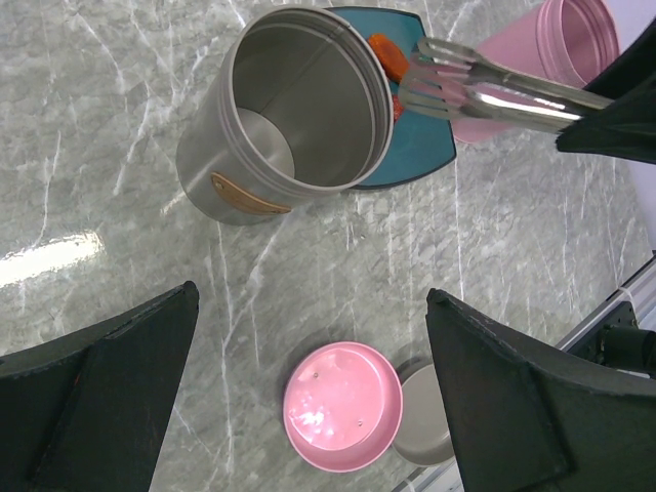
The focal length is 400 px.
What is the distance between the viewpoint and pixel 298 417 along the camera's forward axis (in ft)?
1.178

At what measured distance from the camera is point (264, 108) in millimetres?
347

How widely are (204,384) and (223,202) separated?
0.507 feet

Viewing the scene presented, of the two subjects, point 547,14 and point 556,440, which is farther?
point 547,14

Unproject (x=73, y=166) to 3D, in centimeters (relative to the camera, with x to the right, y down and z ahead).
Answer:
(-18.9, -6.1, 29.6)

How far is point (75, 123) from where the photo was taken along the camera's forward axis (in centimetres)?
29.9

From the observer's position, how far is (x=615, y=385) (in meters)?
0.063

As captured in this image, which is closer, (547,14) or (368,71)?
(368,71)

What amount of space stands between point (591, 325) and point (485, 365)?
0.629 meters

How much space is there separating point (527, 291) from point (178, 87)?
48.6 centimetres

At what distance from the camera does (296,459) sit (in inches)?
14.34

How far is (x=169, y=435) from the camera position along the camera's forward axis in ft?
1.031

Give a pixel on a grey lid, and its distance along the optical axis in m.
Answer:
(426,415), 0.429 m

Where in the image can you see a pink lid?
(343, 407)

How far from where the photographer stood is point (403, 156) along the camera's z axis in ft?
1.406

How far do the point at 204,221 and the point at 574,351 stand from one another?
545 mm

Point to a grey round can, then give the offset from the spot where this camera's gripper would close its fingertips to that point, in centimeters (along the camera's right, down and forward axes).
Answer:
(220, 164), offset (-5.7, -6.8, 8.9)

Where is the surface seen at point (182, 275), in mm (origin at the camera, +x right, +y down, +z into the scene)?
(-118, 22, 329)

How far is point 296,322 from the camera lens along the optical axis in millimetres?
374

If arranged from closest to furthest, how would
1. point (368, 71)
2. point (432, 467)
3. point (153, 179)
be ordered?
1. point (368, 71)
2. point (153, 179)
3. point (432, 467)
